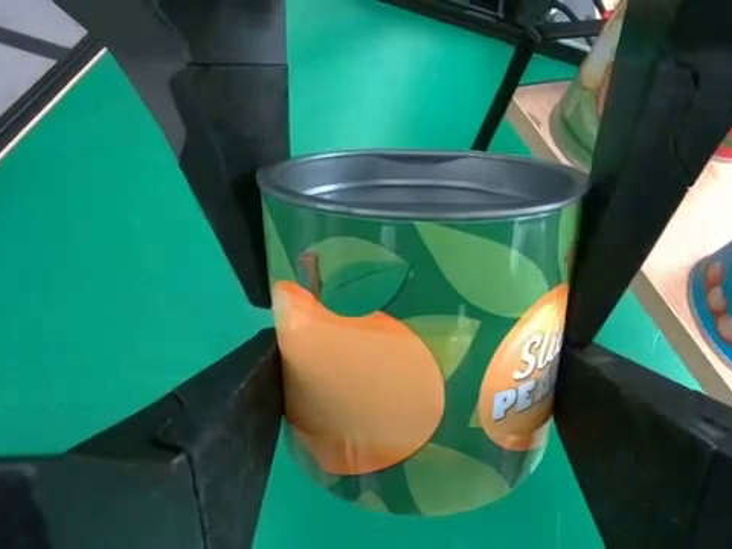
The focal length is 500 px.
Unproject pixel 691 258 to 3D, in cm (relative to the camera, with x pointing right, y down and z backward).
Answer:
(14.5, -0.7, -21.5)

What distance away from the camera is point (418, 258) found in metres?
0.07

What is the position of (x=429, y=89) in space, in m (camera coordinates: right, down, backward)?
(0.062, -0.181, -0.485)

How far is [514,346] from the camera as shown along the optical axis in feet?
0.27

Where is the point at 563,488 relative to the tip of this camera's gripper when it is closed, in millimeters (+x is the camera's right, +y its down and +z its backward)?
(105, 111, -187)

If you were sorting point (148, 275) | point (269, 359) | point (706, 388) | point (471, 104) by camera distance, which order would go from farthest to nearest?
point (471, 104) > point (148, 275) > point (706, 388) > point (269, 359)

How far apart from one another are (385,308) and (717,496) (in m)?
0.05

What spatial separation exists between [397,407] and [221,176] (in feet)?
0.18

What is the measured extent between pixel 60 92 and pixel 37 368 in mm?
239

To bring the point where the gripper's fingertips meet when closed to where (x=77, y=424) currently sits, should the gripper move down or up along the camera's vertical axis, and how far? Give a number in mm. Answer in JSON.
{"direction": "down", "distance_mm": 63}

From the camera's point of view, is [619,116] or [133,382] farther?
[133,382]

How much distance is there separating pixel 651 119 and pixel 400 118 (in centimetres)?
40.1

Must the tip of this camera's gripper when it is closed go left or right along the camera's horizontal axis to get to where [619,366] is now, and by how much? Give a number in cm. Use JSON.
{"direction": "right", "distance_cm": 3.0}

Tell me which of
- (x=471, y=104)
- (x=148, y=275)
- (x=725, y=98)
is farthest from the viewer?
(x=471, y=104)

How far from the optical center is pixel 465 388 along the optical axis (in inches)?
3.24

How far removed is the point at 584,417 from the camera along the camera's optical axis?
89 mm

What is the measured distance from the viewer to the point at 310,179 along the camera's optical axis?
0.340ft

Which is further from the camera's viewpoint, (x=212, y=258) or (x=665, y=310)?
(x=212, y=258)

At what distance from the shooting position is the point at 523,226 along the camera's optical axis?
0.07m

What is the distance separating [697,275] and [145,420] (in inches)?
8.24

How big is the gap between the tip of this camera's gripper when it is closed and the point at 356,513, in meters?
0.20

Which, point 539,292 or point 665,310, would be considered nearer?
point 539,292

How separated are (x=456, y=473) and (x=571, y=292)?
0.04 m

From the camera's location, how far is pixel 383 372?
8.2cm

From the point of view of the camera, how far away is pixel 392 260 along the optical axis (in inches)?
2.95

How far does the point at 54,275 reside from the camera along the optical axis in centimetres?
32.0

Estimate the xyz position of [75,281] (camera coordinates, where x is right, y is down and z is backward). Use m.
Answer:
(-0.184, 0.004, -0.320)
